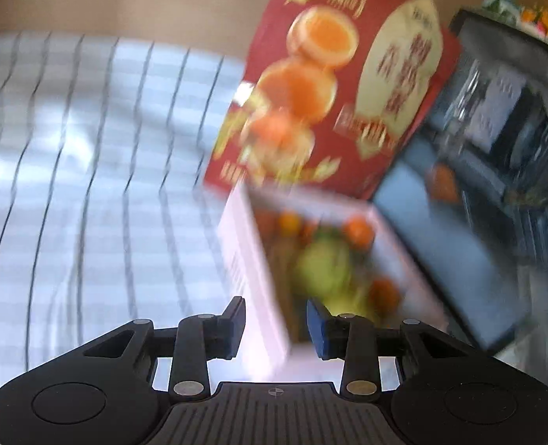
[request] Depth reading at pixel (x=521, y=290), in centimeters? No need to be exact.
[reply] 25
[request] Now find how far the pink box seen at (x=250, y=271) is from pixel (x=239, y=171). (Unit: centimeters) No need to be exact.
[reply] 17
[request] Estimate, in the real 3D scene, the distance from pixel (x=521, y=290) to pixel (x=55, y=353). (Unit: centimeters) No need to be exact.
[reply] 47
